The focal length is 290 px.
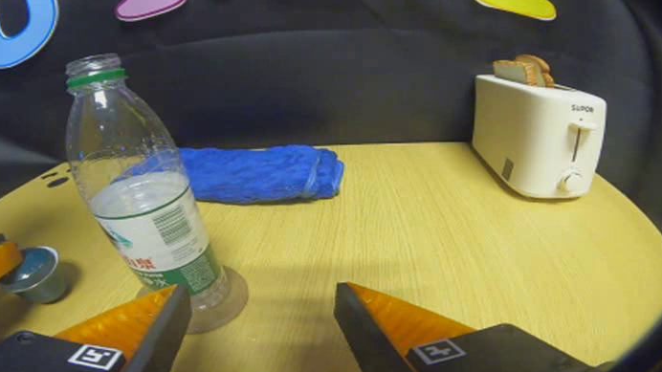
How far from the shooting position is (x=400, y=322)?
10.3cm

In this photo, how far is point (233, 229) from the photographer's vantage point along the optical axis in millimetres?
291

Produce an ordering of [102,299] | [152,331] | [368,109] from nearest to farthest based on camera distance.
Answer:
[152,331]
[102,299]
[368,109]

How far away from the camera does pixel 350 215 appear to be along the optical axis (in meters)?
0.31

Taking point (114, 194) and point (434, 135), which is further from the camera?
point (434, 135)

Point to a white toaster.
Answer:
(540, 134)

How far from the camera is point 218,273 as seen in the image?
0.618 ft

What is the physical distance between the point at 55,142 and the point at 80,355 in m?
0.68

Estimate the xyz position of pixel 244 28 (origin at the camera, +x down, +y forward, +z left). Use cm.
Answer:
(-28.2, 37.0, 11.4)

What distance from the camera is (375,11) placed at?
0.37 m

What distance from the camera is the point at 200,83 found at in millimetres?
425

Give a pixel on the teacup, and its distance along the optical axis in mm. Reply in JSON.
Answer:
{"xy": [37, 275], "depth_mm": 137}

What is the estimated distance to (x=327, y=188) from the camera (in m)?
0.34

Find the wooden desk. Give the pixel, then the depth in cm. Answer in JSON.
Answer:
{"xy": [456, 251], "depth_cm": 24.8}

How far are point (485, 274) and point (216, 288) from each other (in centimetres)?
22.8

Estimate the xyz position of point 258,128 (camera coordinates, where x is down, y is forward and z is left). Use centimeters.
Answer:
(-11.5, 48.8, 12.2)

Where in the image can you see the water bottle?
(140, 199)

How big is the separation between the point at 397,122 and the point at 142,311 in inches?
19.27

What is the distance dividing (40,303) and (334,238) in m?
0.31

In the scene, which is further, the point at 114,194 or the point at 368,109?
the point at 368,109

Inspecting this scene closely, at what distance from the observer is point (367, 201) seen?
1.093 feet
